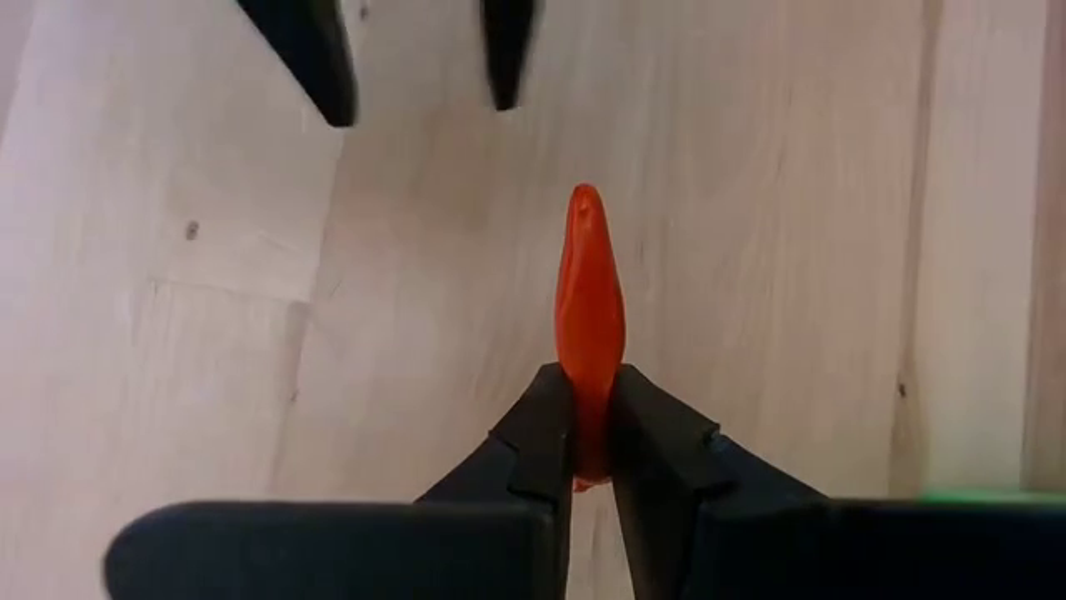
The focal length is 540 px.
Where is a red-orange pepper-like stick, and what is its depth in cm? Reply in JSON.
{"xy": [590, 309], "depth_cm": 9.5}
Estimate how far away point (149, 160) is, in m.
0.156
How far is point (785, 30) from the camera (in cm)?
18.4
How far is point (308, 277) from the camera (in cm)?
15.8
